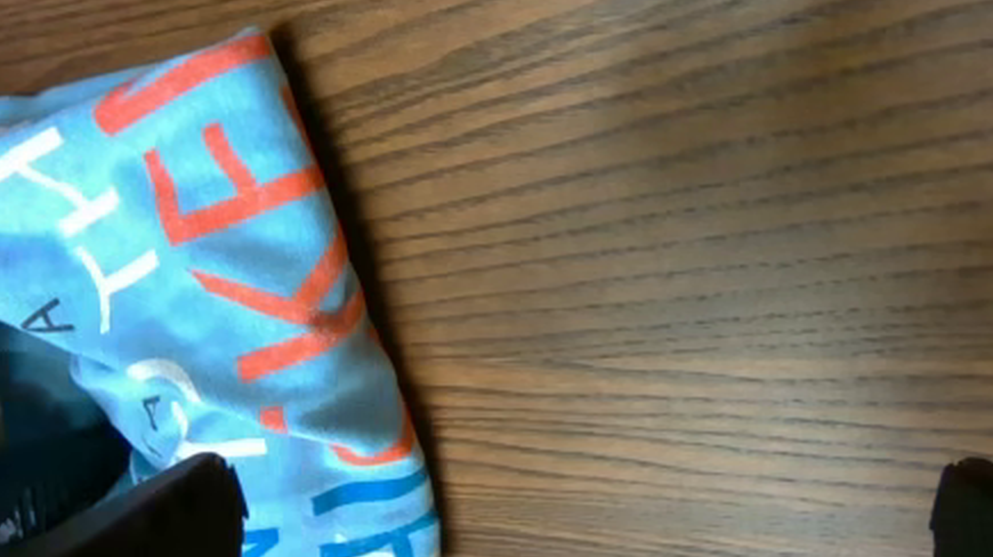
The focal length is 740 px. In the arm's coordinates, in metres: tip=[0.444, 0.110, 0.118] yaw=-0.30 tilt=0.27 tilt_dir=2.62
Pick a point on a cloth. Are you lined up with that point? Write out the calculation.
Cloth: pixel (103, 243)
Going straight down, the gripper lands at: (704, 196)
Error right in the image ≈ -0.177 m
Error up in the image ≈ -0.019 m
Image right, in the arm's axes = (cos(yaw), sin(yaw)) = (cos(-0.30), sin(-0.30)) = (0.955, -0.296)
Image up, in the arm's axes = (-sin(yaw), cos(yaw)) = (0.296, 0.955)
Move = error right × image right + error up × image up = -0.177 × (0.955, -0.296) + (-0.019) × (0.296, 0.955) = (-0.175, 0.034) m
Target = tip + move = (0.444, 0.110) + (-0.175, 0.034) = (0.269, 0.144) m
Length of the move = √((-0.175)² + 0.034²) = 0.178 m
Lined up (within 0.02 m)? 0.178 ≥ 0.02, so no
